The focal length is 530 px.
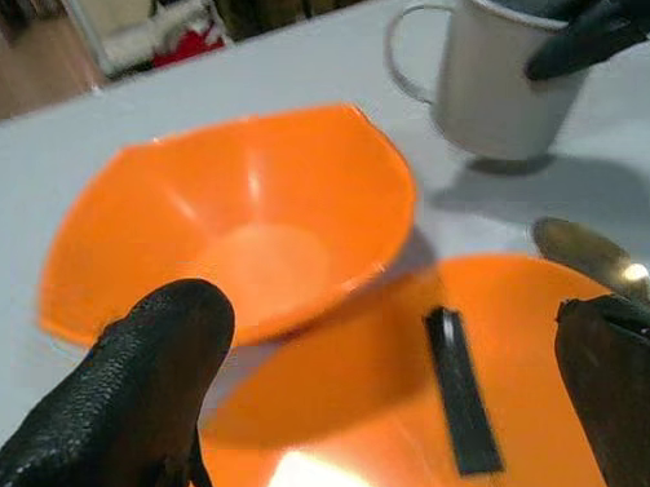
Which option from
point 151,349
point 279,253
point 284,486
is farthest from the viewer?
point 279,253

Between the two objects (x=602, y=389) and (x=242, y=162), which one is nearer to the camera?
(x=602, y=389)

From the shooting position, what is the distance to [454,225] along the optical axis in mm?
300

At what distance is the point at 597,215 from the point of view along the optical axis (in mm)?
287

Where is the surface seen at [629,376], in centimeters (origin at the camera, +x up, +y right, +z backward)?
(-1.9, 4.5, -7.4)

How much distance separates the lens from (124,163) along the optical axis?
31.8cm

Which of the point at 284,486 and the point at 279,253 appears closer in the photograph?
the point at 284,486

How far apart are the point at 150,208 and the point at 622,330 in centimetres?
28.4

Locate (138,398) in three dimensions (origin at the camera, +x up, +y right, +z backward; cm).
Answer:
(-1.9, -2.3, -6.6)

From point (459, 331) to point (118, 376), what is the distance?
0.192m

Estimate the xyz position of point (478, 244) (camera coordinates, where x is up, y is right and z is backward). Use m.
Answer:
(-0.001, 0.084, -0.284)

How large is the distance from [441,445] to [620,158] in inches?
8.77

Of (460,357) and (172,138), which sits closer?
(460,357)

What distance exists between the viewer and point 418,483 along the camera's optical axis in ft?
0.643

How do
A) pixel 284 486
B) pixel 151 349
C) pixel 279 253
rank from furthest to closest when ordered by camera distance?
pixel 279 253 > pixel 284 486 > pixel 151 349

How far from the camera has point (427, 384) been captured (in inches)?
8.75

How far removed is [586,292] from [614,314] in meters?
0.161

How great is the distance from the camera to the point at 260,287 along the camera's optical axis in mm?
291

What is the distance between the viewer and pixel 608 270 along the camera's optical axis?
0.824ft

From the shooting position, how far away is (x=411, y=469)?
200mm

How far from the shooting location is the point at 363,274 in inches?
8.28

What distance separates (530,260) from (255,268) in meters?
0.149

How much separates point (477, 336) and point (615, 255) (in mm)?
90
